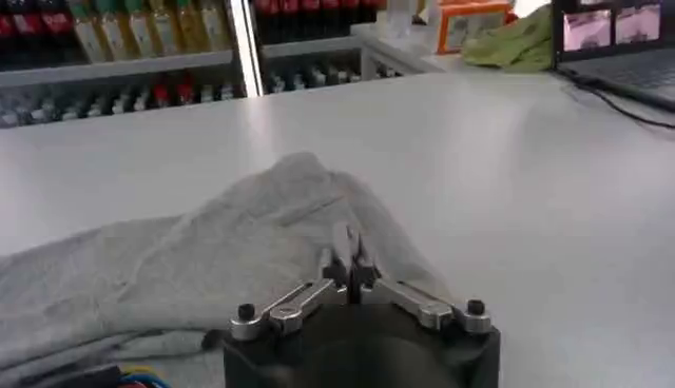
Q: How far is the surface at (605, 76) beyond the surface at (601, 355) as seen from the camera? I need it in inches. Round it.
A: 12
Q: Estimate the distance between the camera and the surface at (624, 159). I need it in inches. Round it.
A: 12
Q: Relative to the camera, is the surface at (578, 79) farther off than the surface at (100, 153)? Write 1 for yes and 0 for no.
A: 1
Q: whether the surface at (355, 109) is farther from the viewer than the surface at (85, 42)
Write 1 for yes and 0 for no.
A: 0
